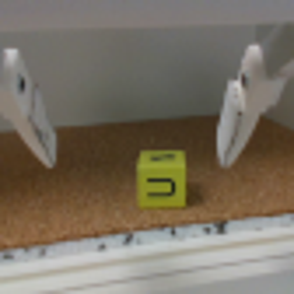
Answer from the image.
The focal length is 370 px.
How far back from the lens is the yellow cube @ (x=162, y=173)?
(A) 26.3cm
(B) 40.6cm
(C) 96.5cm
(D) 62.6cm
A
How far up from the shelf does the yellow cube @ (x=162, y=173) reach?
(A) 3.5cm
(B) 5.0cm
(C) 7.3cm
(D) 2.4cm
A
